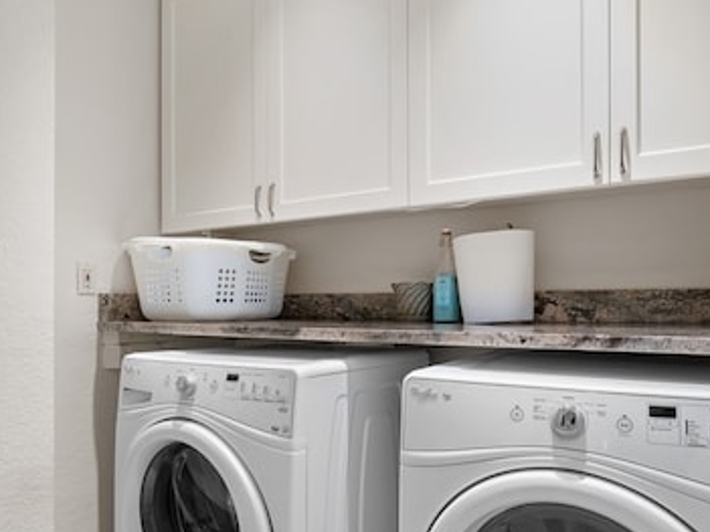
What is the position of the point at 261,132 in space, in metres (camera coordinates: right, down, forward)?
(-0.33, -0.47, 2.14)

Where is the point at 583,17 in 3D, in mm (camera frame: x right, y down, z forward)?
(593, -636, 1546)

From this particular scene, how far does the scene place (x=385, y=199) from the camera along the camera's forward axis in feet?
6.14

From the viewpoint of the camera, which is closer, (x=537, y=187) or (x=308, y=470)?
(x=308, y=470)

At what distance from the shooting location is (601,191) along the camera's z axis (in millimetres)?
1712

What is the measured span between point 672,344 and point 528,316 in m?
0.57

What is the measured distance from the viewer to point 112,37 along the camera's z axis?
89.0 inches

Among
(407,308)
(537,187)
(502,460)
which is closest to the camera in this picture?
(502,460)

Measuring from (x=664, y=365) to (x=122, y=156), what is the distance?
1.98 metres

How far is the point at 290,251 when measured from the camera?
7.13ft

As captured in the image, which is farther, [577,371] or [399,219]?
[399,219]

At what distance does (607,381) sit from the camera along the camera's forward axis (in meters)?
1.12

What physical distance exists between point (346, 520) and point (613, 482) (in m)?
0.68

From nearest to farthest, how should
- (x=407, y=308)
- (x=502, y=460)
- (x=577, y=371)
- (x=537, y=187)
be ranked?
(x=502, y=460) → (x=577, y=371) → (x=537, y=187) → (x=407, y=308)

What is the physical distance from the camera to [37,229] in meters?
1.56

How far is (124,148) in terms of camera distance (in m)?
2.29

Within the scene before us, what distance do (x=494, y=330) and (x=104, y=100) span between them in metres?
1.68

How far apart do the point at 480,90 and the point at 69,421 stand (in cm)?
174

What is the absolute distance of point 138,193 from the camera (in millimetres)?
2334

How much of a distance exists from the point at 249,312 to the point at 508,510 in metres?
1.24

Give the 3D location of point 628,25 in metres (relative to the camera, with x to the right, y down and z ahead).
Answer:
(0.68, -0.59, 1.49)

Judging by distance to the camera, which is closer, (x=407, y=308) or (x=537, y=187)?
(x=537, y=187)

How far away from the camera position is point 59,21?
6.87 ft
